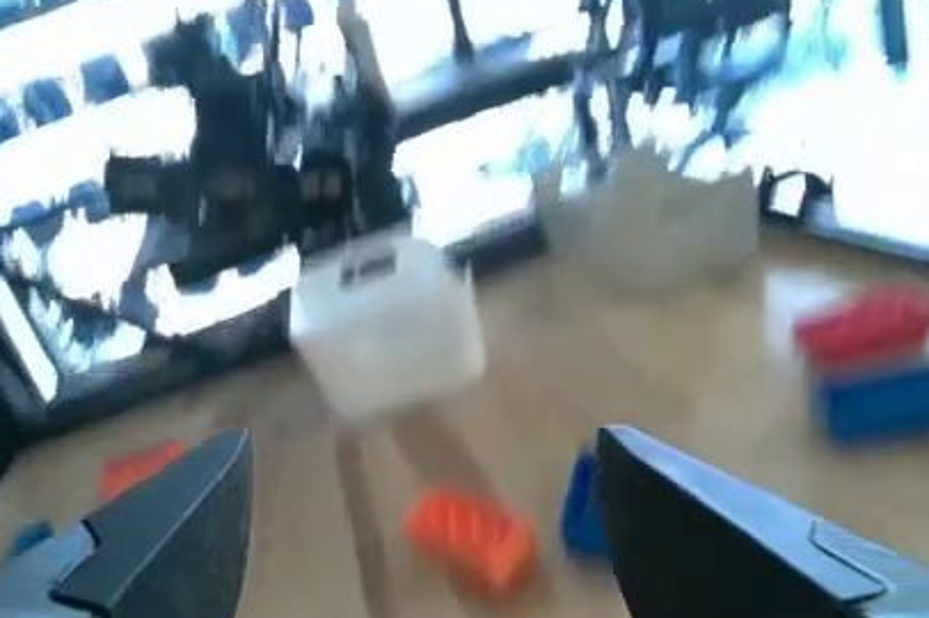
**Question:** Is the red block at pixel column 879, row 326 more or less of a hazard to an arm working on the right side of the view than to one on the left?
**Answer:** more

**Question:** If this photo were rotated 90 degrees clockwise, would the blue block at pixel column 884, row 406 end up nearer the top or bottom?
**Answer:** bottom

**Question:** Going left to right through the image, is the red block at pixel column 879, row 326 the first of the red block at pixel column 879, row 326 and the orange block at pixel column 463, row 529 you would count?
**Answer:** no

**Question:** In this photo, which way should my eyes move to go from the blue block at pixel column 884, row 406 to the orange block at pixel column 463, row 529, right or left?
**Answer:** left

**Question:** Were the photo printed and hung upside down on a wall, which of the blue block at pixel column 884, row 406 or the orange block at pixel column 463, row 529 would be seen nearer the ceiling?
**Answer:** the orange block

